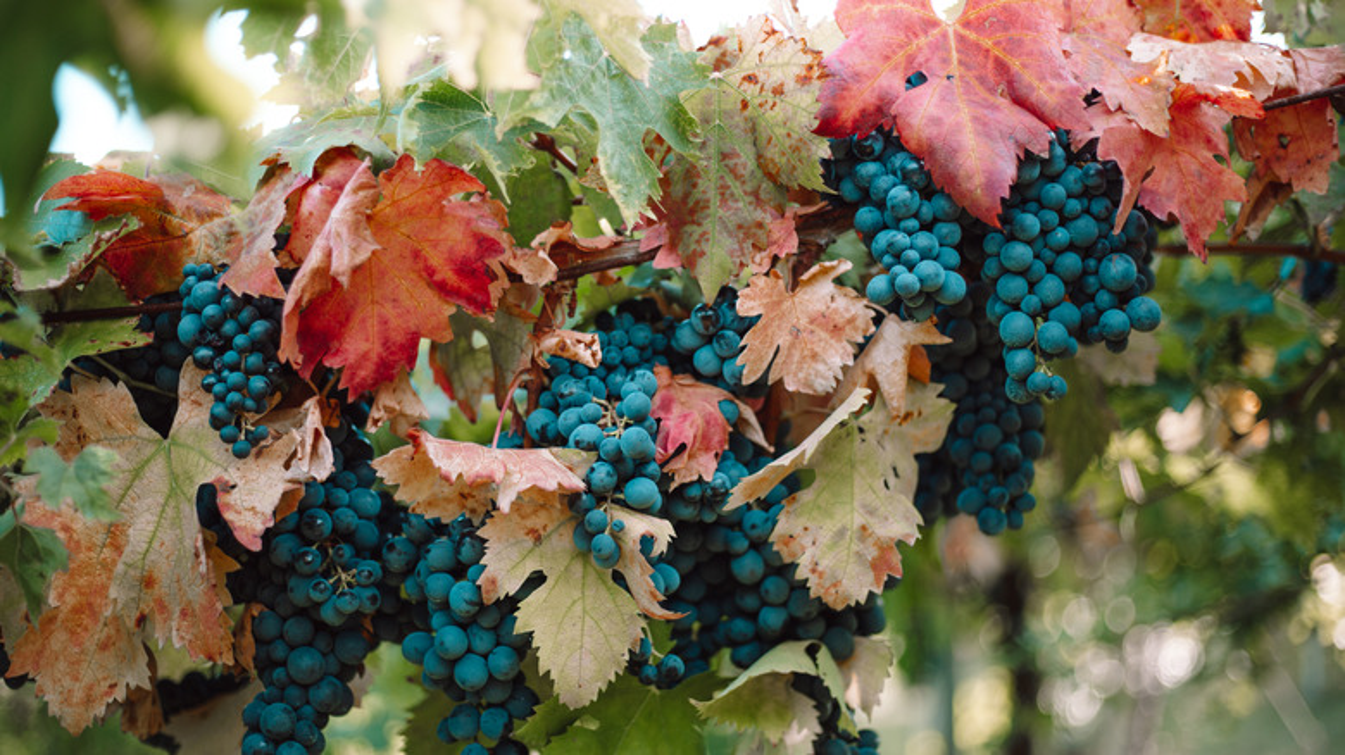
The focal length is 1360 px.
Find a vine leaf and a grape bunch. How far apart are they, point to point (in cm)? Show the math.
Vine leaf: at (742, 159), depth ≈ 75.6 cm
Grape bunch: at (1064, 266), depth ≈ 70.4 cm
Gap across the image ≈ 17.6 cm
Depth gap = 75.6 - 70.4 = 5.2 cm
Distance = √(gap across the image² + depth gap²) = √(17.6² + 5.2²) = 18.4 cm
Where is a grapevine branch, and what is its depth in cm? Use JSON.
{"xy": [807, 243], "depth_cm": 77.3}
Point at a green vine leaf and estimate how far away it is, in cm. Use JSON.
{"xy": [563, 605], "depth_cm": 69.6}
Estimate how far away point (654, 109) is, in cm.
72.2
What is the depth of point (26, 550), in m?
0.652
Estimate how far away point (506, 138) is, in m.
0.737
